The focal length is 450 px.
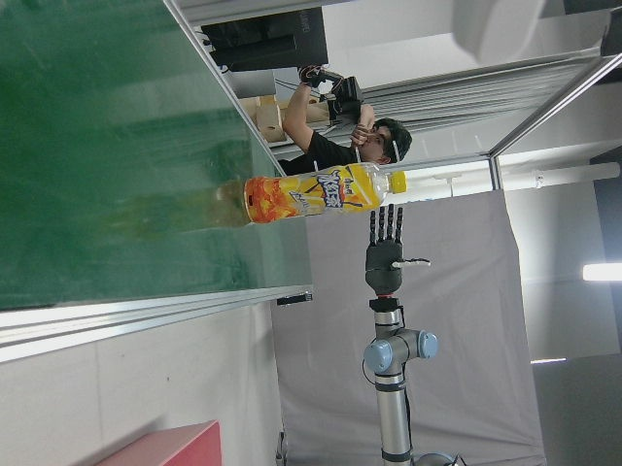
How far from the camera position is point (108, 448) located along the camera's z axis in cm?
56.9

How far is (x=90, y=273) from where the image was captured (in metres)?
0.219

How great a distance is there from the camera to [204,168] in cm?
43.1

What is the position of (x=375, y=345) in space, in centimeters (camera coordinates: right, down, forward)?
(16.5, 29.4, 117.1)

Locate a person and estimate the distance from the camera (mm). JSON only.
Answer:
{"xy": [332, 153], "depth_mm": 1927}

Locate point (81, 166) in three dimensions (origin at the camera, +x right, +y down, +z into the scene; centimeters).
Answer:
(-11.4, -3.3, 22.2)

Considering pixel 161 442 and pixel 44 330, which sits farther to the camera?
pixel 161 442

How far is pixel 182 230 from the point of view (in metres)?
0.349

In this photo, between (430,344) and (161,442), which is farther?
(430,344)

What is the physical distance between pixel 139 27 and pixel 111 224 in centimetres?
15.9

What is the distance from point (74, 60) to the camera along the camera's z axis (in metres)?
0.228

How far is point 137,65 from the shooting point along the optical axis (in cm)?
30.5

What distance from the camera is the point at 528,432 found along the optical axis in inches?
61.94

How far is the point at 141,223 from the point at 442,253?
1502 millimetres

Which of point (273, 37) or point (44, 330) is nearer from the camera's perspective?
point (44, 330)

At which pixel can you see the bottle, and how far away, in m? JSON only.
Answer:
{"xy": [311, 192], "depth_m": 0.600}

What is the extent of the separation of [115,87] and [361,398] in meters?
1.546

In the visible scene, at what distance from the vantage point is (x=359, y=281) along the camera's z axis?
166.9 centimetres

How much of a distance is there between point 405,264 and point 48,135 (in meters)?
1.171
